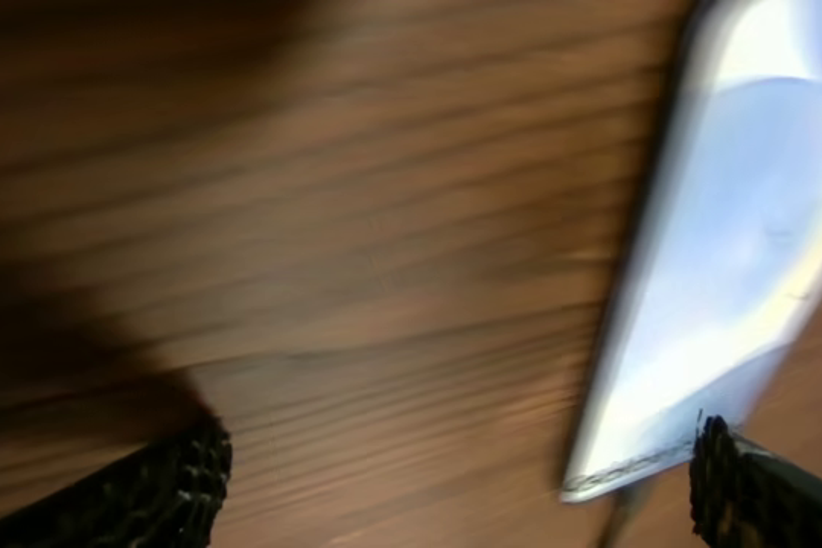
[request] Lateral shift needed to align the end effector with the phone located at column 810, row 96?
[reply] 71 millimetres to the right
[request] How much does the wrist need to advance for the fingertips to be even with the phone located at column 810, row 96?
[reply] about 35 millimetres
